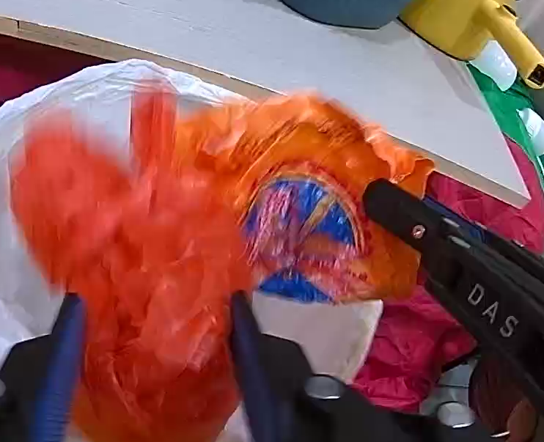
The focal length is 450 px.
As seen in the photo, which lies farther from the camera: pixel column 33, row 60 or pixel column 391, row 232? pixel column 33, row 60
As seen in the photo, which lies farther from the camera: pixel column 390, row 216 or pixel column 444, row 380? pixel column 444, row 380
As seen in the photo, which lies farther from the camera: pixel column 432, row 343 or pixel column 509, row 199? pixel column 432, row 343
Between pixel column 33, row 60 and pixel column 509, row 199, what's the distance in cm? 51
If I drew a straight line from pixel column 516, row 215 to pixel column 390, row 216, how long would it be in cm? 54
